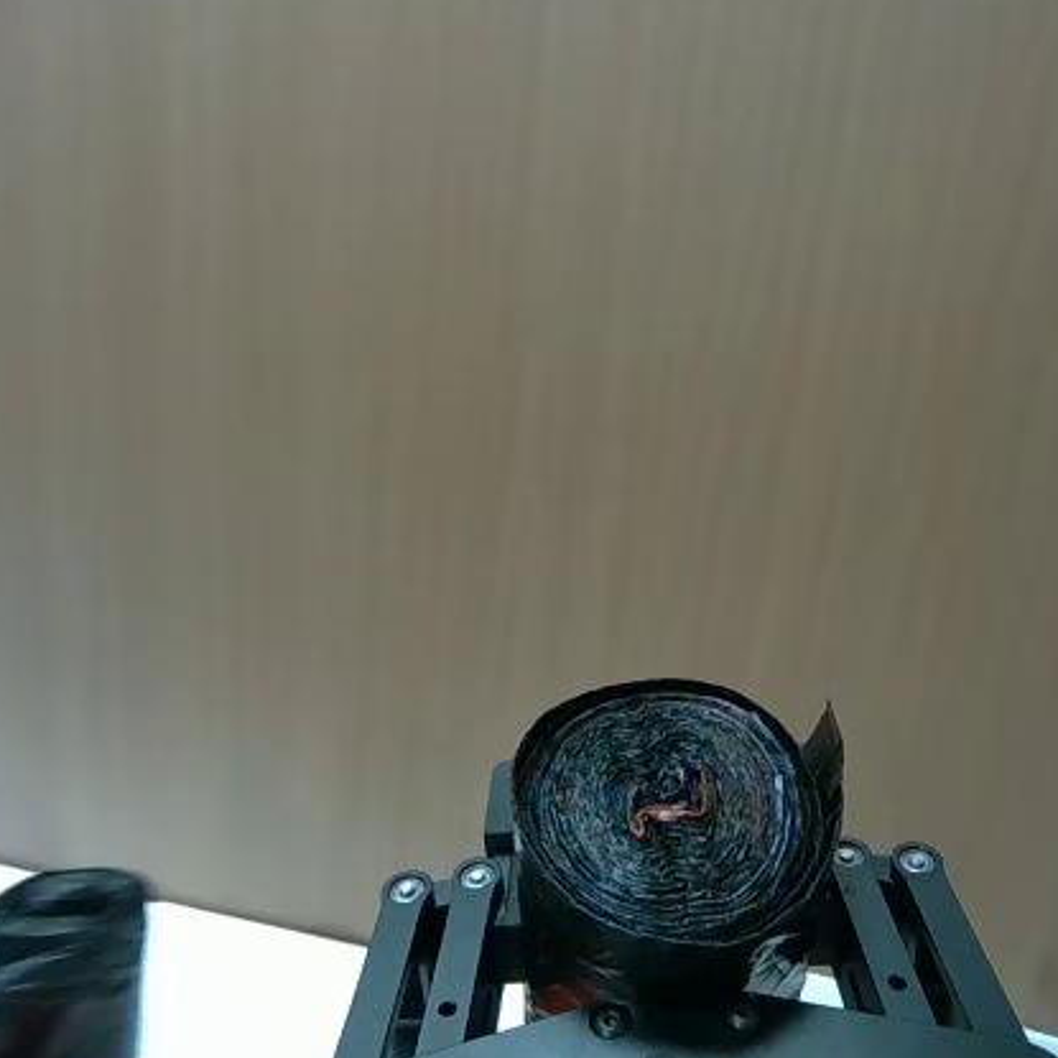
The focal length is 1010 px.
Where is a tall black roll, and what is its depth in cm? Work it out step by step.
Pixel: (679, 824)
Endpoints: (670, 678), (693, 1001)
Apparent size = sqrt((693 - 670)**2 + (1001 - 678)**2) = 324 px
Real size ~ 4.3 cm
Depth = focal length * real size / apparent size = 1010 * 4.3 / 324 = 13.4 cm
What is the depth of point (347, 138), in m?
0.400
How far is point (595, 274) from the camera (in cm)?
40.0
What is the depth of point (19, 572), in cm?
48.2
